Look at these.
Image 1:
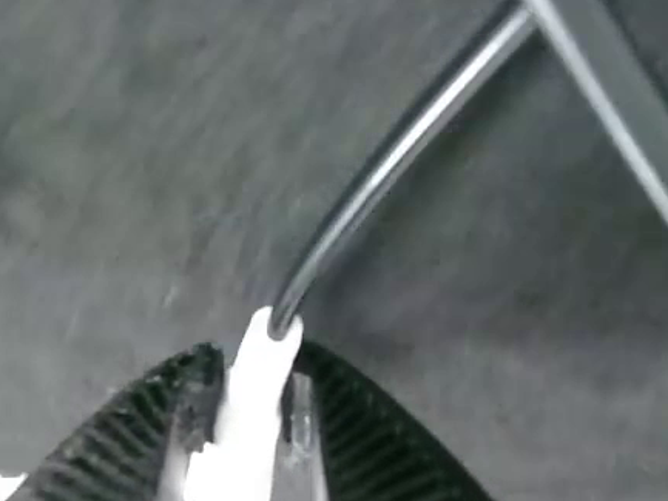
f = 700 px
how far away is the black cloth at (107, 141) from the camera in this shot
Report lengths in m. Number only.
0.106

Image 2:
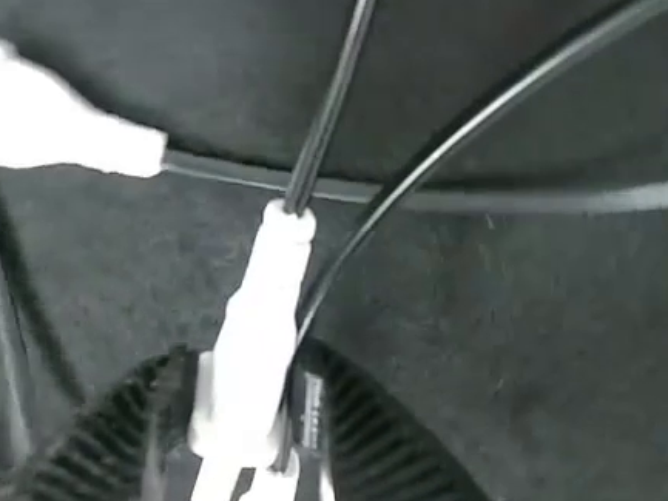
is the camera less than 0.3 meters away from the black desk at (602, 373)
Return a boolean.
true

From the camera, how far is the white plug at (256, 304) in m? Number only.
0.119

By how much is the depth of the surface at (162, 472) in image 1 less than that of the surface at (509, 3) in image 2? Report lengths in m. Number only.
0.043

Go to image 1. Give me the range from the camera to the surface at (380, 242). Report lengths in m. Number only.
0.112

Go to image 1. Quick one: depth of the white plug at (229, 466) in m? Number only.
0.123

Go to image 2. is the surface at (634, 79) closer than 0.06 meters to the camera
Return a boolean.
false

